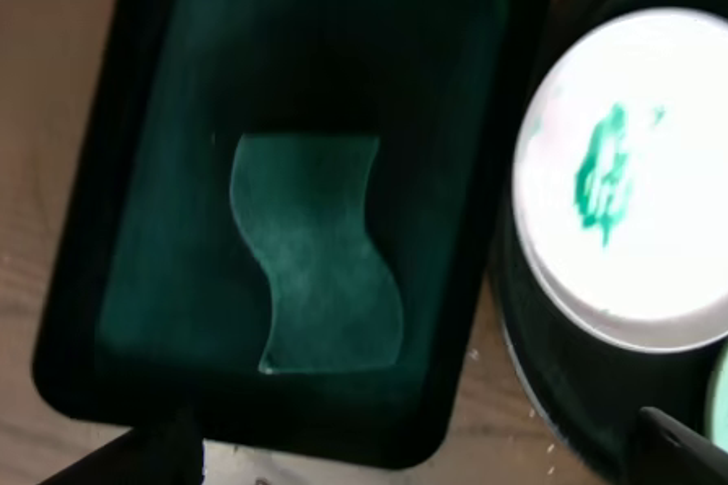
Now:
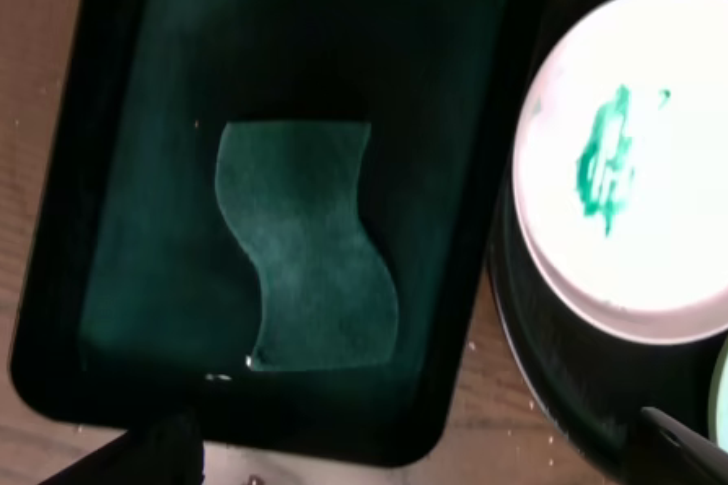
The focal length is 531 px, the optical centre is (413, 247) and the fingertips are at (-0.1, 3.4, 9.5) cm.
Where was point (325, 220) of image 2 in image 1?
[334, 230]
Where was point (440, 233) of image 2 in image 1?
[444, 243]
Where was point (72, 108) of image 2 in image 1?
[98, 121]
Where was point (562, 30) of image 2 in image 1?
[560, 52]
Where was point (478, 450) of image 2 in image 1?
[479, 456]
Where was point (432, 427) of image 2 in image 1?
[434, 431]
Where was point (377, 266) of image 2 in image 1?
[382, 273]
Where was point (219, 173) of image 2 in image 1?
[233, 184]
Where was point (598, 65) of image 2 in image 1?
[595, 84]
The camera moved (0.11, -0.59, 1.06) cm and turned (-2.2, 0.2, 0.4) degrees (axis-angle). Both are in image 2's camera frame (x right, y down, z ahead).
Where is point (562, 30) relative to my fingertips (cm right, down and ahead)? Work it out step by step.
Same point in image 1: (560, 52)
Lens distortion: small
Without the rotation = (560, 52) rotated by (2.2, -0.2, -0.4) degrees = (559, 28)
Parallax in x = 559 - 562 = -3 px, too small to triangulate
Estimated depth ≈ 27.3 cm
Right of the camera = (x - centre x) × depth / focal length = (562 - 413) × 27.3 / 531 = 7.7 cm
Down from the camera = (y - centre y) × depth / focal length = (30 - 247) × 27.3 / 531 = -11.2 cm
From the fingertips = (right, down, depth) - fingertips = (7.7, -11.2, 27.3) - (-0.1, 3.4, 9.5) = (7.8, -14.6, 17.8) cm
Between the fingers? no
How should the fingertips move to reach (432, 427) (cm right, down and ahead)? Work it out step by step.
Same point in image 1: (434, 431)
Lens distortion: small
Without the rotation = (434, 431) rotated by (2.2, -0.2, -0.4) degrees = (433, 408)
Parallax in y = 408 - 427 = -19 px
Pixels from centre = 408 - 247 = 161 px
Depth = (focal length × move down - pixels from centre × move ahead) / parallax = (531 × (-0.59) - 161 × 1.06) / (-19) = (-313.29 - 170.66) / (-19) = -483.95 / (-19) = 25.5 cm
Right of the camera = (x - centre x) × depth / focal length = (432 - 413) × 25.5 / 531 = 0.9 cm
Down from the camera = (y - centre y) × depth / focal length = (427 - 247) × 25.5 / 531 = 8.6 cm
From the fingertips = (right, down, depth) - fingertips = (0.9, 8.6, 25.5) - (-0.1, 3.4, 9.5) = (1.0, 5.2, 16.0) cm
Between the fingers? no
